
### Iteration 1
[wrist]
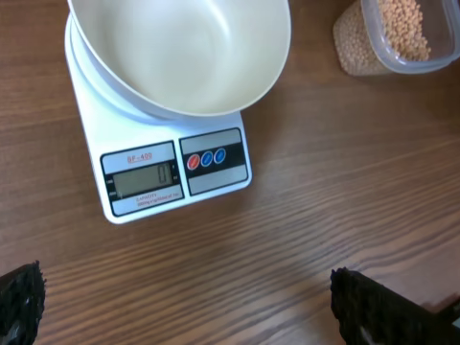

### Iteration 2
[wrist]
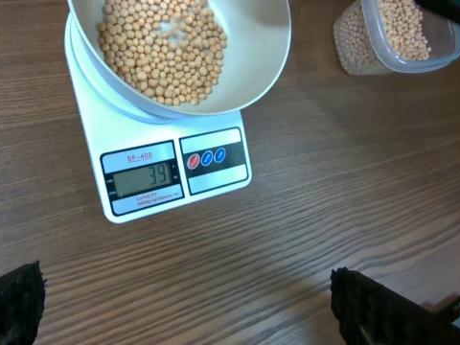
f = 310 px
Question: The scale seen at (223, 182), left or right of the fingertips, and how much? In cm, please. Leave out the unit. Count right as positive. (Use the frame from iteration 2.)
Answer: +2.7

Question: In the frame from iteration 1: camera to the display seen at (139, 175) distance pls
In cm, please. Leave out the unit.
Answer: 27.4

